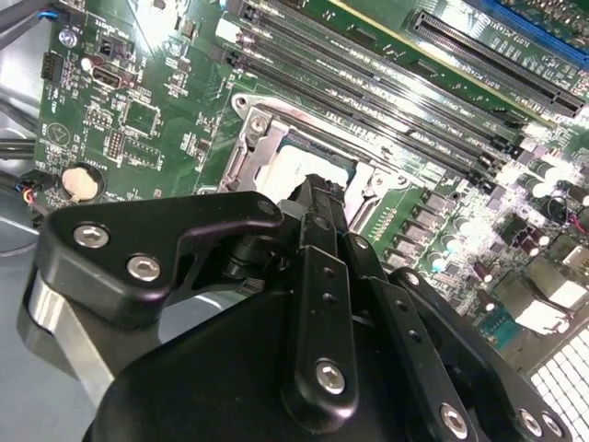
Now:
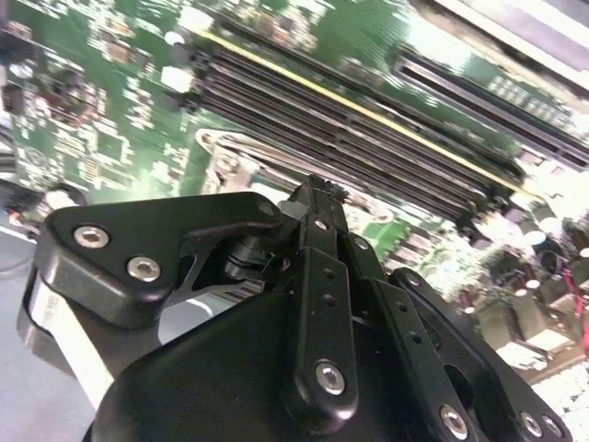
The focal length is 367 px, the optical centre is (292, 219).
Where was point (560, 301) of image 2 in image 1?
[571, 255]
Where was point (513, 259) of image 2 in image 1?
[521, 221]
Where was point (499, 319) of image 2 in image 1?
[516, 287]
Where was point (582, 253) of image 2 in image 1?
[584, 202]
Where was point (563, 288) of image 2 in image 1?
[574, 241]
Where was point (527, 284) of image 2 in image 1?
[539, 242]
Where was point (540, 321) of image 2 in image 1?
[557, 277]
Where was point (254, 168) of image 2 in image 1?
[284, 131]
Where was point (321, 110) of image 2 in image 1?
[350, 69]
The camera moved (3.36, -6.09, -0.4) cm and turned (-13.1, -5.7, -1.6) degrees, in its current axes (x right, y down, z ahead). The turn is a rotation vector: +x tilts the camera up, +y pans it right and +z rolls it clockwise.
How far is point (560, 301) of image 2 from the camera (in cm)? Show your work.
Match in image 1: (571, 255)
Lens distortion: small
With the camera's turn undone = (571, 255) rotated by (13.1, 5.7, 1.6) degrees = (634, 179)
Parallax in y = 179 - 301 = -122 px
Pixels from centre = 179 - 219 = -40 px
Depth = (focal length * move down - pixels from centre * move ahead) / parallax = (367 * (-6.09) - (-40) * (-0.4)) / (-122) = (-2235.03 - 16) / (-122) = -2251.03 / (-122) = 18.5 cm
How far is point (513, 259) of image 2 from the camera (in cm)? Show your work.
Match in image 1: (521, 221)
Lens distortion: small
With the camera's turn undone = (521, 221) rotated by (13.1, 5.7, 1.6) degrees = (583, 140)
Parallax in y = 140 - 259 = -119 px
Pixels from centre = 140 - 219 = -79 px
Depth = (focal length * move down - pixels from centre * move ahead) / parallax = (367 * (-6.09) - (-79) * (-0.4)) / (-119) = (-2235.03 - 31.6) / (-119) = -2266.63 / (-119) = 19.0 cm
